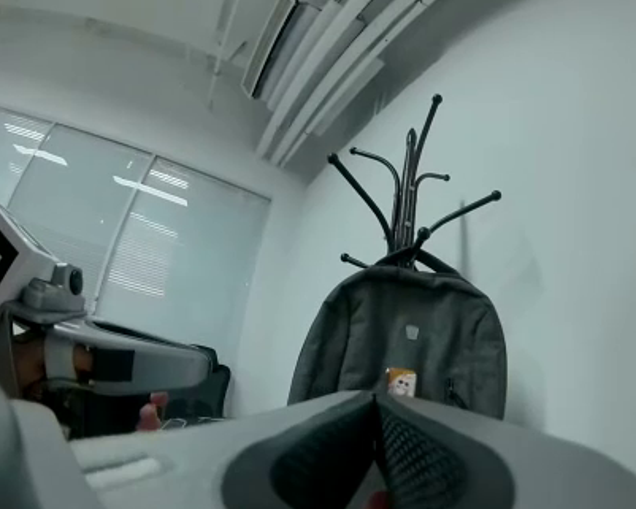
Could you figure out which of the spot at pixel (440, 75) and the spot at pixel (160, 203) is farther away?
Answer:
The spot at pixel (160, 203).
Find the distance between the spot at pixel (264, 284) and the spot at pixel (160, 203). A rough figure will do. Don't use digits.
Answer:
One hundred nine centimetres.
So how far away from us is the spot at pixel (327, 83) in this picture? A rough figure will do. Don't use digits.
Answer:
One hundred fifty-two centimetres.
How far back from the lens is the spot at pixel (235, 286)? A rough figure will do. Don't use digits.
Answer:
One hundred ninety-nine centimetres.
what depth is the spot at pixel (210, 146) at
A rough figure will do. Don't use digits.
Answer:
Two hundred eighteen centimetres.
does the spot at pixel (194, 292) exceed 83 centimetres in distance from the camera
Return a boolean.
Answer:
True
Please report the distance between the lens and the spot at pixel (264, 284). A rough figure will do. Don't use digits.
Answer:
Two hundred five centimetres.
